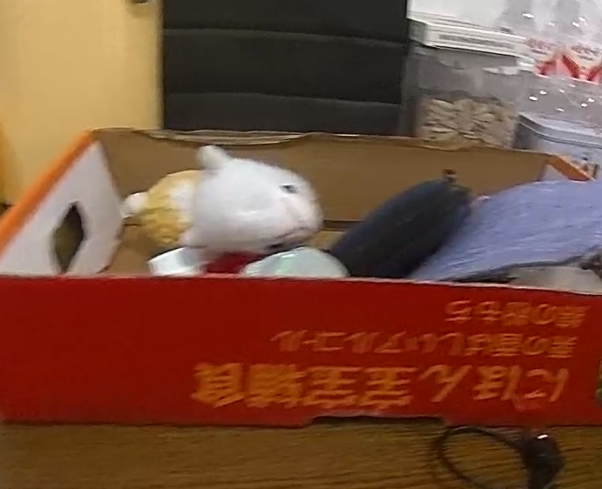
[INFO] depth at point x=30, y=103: 44 cm.
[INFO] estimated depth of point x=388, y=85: 60 cm.
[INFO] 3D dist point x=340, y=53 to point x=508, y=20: 24 cm.
